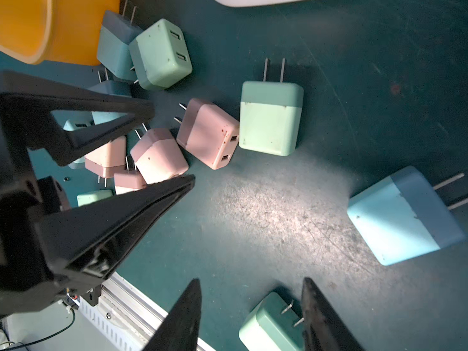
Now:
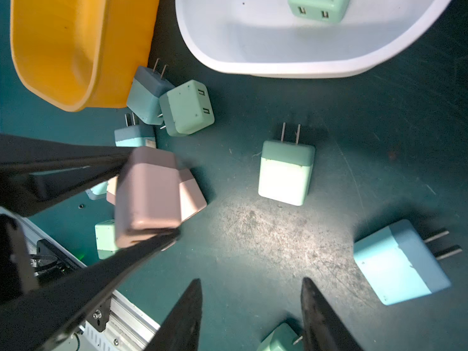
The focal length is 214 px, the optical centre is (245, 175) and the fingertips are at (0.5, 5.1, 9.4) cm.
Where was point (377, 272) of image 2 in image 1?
[374, 227]
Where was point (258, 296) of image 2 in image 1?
[246, 264]
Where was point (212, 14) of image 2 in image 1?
out of view
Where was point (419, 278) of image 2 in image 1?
[426, 232]
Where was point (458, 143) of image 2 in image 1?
out of view
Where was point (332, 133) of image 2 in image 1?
[324, 70]
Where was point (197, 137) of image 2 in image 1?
[176, 92]
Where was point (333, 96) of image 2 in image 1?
[324, 22]
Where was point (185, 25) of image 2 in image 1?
out of view
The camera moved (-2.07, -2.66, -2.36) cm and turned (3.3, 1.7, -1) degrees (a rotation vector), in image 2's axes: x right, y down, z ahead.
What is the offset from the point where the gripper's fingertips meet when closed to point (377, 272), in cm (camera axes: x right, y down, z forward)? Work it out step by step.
Match in image 1: (374, 227)
Lens distortion: small, but non-square pixels can throw off triangulation
Depth by eye: about 15.4 cm
Right of the camera: about 9.5 cm
Down from the camera: about 6.5 cm
Offset = (right, down, depth) - fingertips = (9.5, 6.5, 15.4) - (0.5, 5.1, 9.4) = (9.0, 1.4, 6.0) cm
If I closed now, would that point be between the fingertips? no
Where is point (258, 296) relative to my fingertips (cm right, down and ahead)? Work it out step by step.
Match in image 1: (246, 264)
Lens distortion: small
Without the rotation = (246, 264) rotated by (-3.3, -1.7, 1) degrees = (238, 279)
Parallax in x = 238 - 258 = -20 px
Pixels from centre = 238 - 245 = -7 px
Depth = (focal length * move right - pixels from centre * move ahead) / parallax = (214 * (-2.07) - (-7) * (-2.36)) / (-20) = (-442.98 - 16.52) / (-20) = -459.5 / (-20) = 23.0 cm
Right of the camera: about 1.4 cm
Down from the camera: about 12.2 cm
Offset = (right, down, depth) - fingertips = (1.4, 12.2, 23.0) - (0.5, 5.1, 9.4) = (0.9, 7.1, 13.6) cm
If I closed now, would that point be between the fingertips? no
